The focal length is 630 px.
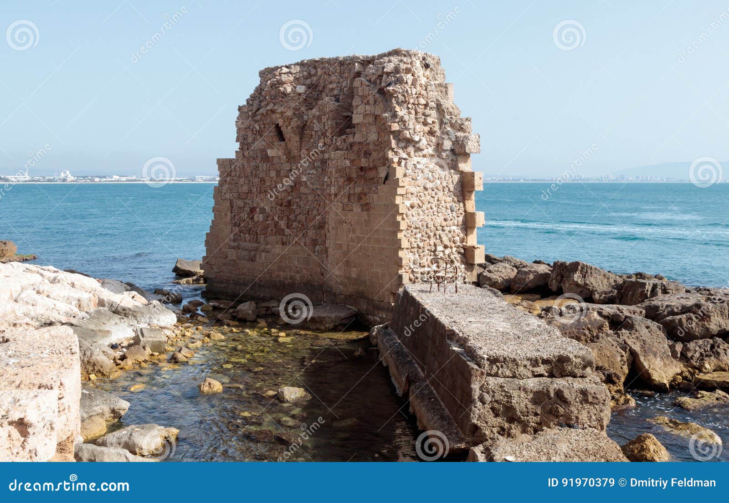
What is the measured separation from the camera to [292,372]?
11102mm

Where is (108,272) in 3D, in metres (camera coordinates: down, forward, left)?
(0.82, 25.19, 10.16)

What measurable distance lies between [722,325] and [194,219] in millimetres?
61027

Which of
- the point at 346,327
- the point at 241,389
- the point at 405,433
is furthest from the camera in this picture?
the point at 346,327

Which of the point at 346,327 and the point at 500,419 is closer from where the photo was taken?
the point at 500,419

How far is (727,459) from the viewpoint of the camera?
7.85m

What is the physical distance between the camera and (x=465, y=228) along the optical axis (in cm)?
1405

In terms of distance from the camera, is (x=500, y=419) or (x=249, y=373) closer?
(x=500, y=419)

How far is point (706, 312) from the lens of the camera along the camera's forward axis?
11828 mm

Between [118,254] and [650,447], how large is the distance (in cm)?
2994

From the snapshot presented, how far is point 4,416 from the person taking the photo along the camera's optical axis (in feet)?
15.7

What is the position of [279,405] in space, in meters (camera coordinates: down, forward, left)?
(2.30, 9.48, 1.28)

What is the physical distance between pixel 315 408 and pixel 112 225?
159 feet

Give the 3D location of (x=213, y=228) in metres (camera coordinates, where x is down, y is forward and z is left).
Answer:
(-0.64, 17.59, 4.18)

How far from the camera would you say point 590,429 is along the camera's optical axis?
6566 mm

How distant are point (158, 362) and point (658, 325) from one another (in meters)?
9.14

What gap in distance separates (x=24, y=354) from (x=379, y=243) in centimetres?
779

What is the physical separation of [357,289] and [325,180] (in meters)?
2.73

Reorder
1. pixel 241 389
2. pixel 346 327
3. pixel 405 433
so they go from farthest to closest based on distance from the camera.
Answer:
pixel 346 327, pixel 241 389, pixel 405 433

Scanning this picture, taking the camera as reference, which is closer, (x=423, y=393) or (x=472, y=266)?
(x=423, y=393)

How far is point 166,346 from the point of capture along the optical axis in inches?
496

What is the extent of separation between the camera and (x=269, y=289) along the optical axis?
1609 cm

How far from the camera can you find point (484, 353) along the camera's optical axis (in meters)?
6.97
